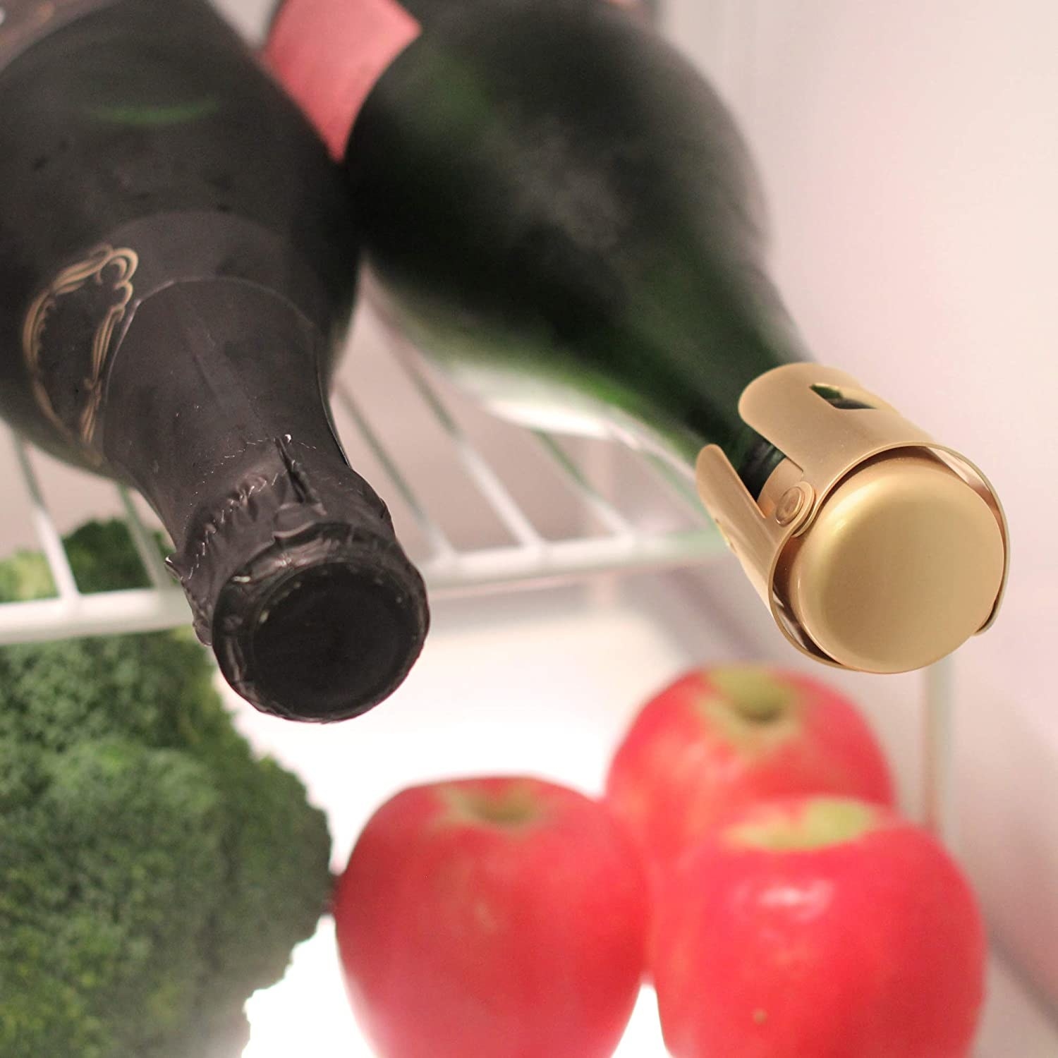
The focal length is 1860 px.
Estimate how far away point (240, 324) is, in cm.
34.7
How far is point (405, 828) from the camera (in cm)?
43.1
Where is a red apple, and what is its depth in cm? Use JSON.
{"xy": [736, 755], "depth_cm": 48.0}
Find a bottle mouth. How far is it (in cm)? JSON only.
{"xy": [321, 628], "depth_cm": 28.1}
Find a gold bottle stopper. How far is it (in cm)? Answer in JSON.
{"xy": [860, 525], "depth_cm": 29.2}
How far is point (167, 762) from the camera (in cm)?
41.9
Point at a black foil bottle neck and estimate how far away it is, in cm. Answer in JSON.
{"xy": [264, 501], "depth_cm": 28.3}
